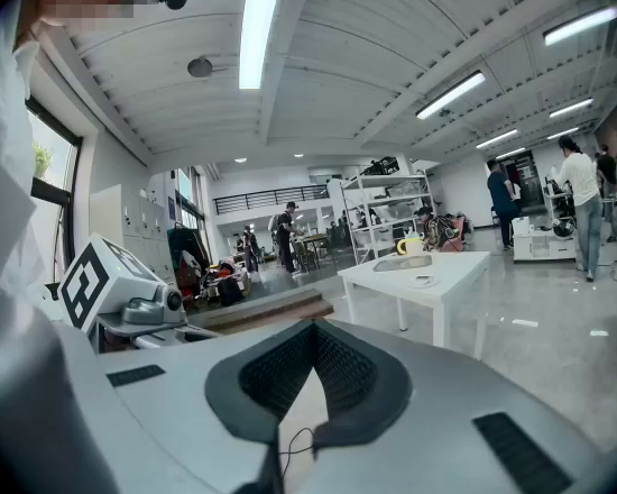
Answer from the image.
Prompt: Give me the range from the camera to point (329, 307).
Options: 441 cm | 221 cm
Response: 221 cm

Prompt: What depth would a depth sensor at the camera report for point (297, 286)?
Options: 574 cm | 293 cm | 2208 cm | 1126 cm
Response: 293 cm

Prompt: How far from the camera would you say point (162, 240) is?
Options: 71 cm | 154 cm
Response: 154 cm

Prompt: In this picture, how far from the camera is point (335, 303)?
Options: 786 cm | 130 cm | 432 cm | 237 cm
Response: 237 cm

Prompt: How far do you reckon point (441, 336) is from point (335, 303)?
Options: 111 cm | 193 cm
Response: 193 cm

Prompt: the depth at point (353, 237)?
Options: 474 cm | 738 cm | 196 cm | 305 cm
Response: 305 cm

